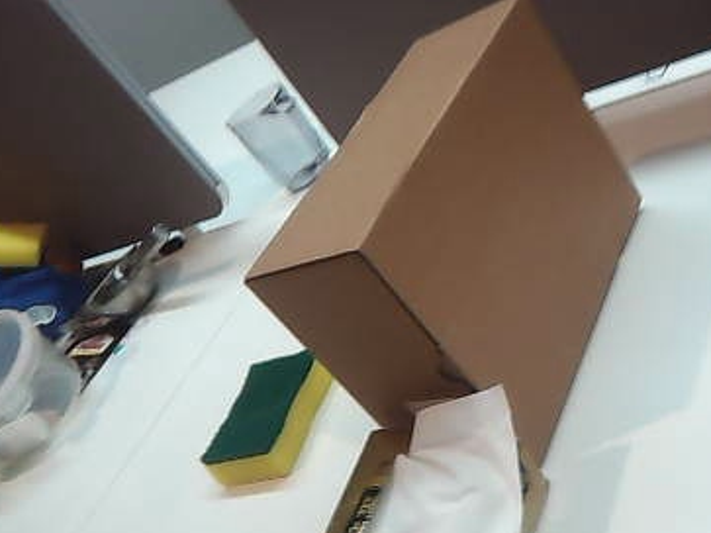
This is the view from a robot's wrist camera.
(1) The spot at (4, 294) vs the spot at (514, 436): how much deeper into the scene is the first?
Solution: 71.4 centimetres.
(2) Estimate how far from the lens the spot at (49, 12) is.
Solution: 96.7 centimetres.
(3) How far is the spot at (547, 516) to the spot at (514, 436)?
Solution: 6.0 centimetres.
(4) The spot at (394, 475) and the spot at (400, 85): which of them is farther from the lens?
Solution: The spot at (400, 85).
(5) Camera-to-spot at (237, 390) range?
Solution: 77.9 centimetres.
